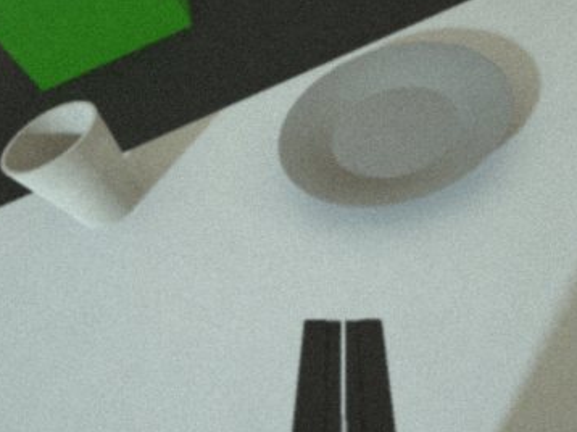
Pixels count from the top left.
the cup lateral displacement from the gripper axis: Left 18.0 cm
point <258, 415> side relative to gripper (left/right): Left
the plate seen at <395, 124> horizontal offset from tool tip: Right 3.9 cm
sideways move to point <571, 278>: Right 11.7 cm
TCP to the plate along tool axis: 28.6 cm
